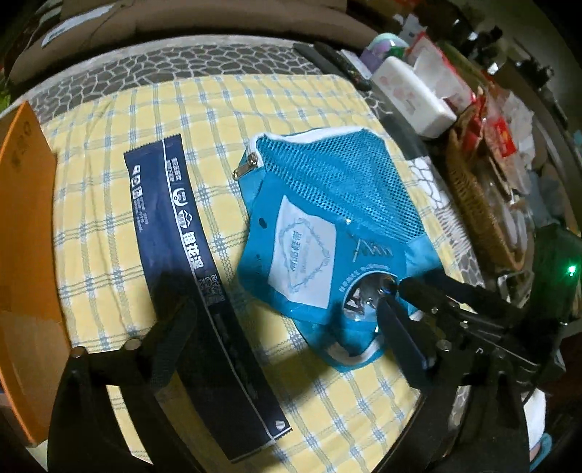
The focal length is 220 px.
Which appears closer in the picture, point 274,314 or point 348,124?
point 274,314

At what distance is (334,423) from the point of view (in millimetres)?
140

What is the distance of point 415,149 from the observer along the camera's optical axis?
1.066 feet

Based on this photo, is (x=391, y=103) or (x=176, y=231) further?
(x=391, y=103)

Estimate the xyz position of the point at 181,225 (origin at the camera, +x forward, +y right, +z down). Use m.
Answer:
(0.149, -0.078, -0.007)

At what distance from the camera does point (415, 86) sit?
11.42 inches

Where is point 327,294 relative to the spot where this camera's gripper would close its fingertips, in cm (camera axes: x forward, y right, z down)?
(2.6, 2.8, 0.9)

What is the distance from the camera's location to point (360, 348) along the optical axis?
0.495ft

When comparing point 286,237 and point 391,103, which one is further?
point 391,103

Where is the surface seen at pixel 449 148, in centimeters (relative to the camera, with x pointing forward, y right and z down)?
(32.1, 30.0, -16.2)

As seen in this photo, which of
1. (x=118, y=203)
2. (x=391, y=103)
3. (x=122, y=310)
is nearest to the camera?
(x=122, y=310)

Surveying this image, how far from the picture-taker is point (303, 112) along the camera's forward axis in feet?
0.85

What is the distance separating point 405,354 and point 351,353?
0.09 m

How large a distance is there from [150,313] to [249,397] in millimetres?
93

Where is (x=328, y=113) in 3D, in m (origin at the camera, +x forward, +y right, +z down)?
(0.275, 0.054, -0.167)

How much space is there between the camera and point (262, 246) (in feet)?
0.47

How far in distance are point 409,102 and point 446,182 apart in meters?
0.16

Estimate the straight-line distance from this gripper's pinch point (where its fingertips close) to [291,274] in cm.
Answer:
2.4

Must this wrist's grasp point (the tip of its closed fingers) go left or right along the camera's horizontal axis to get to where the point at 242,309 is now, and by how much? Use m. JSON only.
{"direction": "left", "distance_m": 0.034}

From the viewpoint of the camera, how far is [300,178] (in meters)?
0.20

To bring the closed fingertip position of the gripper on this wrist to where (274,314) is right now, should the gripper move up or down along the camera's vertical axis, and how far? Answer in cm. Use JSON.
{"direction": "down", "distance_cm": 2.6}

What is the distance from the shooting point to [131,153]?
0.499ft

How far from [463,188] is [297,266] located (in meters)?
0.33

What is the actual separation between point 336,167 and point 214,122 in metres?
0.14

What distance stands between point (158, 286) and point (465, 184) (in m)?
0.42

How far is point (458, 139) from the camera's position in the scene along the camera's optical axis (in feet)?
1.04

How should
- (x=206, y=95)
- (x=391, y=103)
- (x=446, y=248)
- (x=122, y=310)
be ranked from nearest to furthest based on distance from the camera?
(x=122, y=310) < (x=206, y=95) < (x=446, y=248) < (x=391, y=103)
